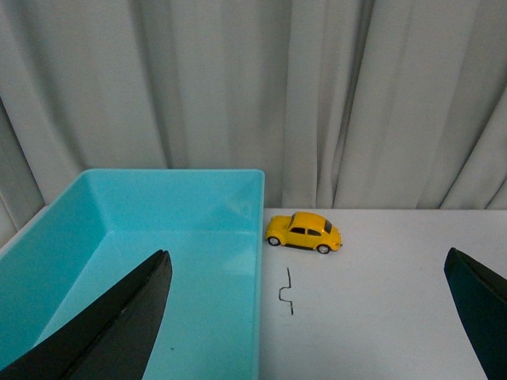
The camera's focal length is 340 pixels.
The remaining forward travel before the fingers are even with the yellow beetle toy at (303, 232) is 0.28 m.
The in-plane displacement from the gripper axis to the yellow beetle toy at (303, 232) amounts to 0.03 m right and 0.22 m down.
